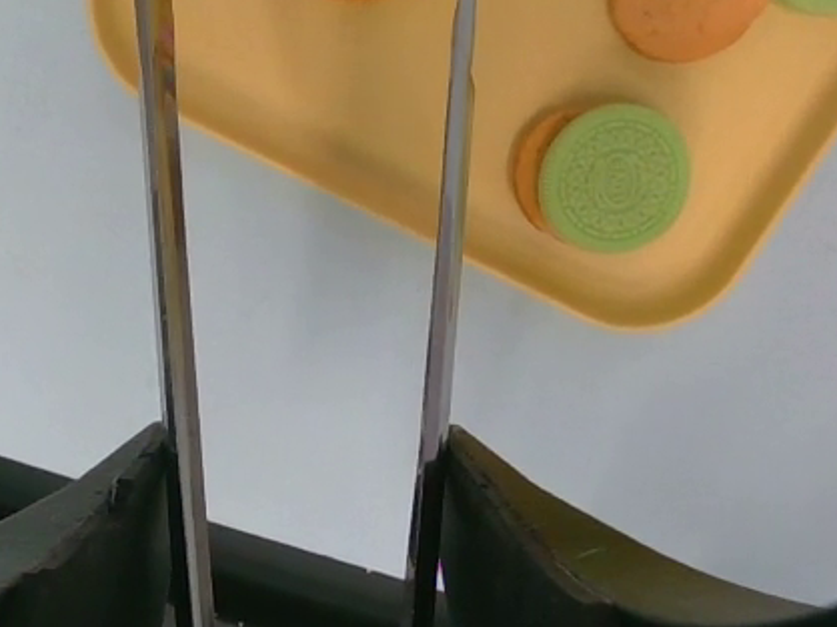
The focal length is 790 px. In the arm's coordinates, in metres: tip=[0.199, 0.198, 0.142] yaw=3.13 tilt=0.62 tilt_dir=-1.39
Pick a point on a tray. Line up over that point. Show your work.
Tray: at (323, 79)
Where the gripper would land: (360, 291)
Gap right in the picture ~ -0.012 m
Gap up in the picture ~ 0.069 m
Picture right, in the arm's axes = (cos(yaw), sin(yaw)) = (cos(3.13), sin(3.13)) = (-1.000, 0.012)
Picture up, in the arm's axes = (-sin(yaw), cos(yaw)) = (-0.012, -1.000)
Move = gap right * picture right + gap up * picture up = -0.012 * (-1.000, 0.012) + 0.069 * (-0.012, -1.000) = (0.011, -0.069) m
New position = tip + move = (0.199, 0.198) + (0.011, -0.069) = (0.210, 0.129) m
Length of the move = sqrt(0.011**2 + (-0.069)**2) = 0.070 m
Already lined up (within 0.02 m)? 0.070 >= 0.02, so no
